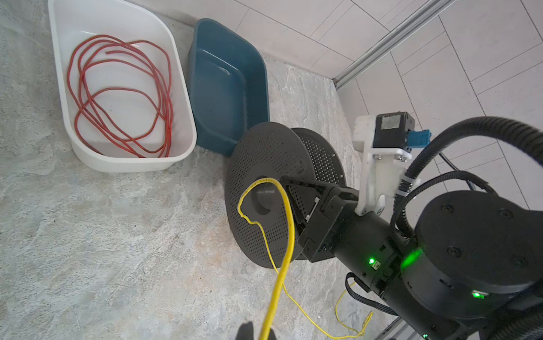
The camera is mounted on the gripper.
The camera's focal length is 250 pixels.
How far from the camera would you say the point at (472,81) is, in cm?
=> 72 cm.
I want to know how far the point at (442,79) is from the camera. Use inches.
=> 30 in.
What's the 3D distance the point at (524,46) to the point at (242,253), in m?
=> 0.78 m.
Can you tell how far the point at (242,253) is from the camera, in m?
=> 0.43 m.
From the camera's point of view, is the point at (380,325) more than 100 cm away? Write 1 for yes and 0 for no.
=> 0
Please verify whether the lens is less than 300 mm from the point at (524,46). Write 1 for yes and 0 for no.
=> 0
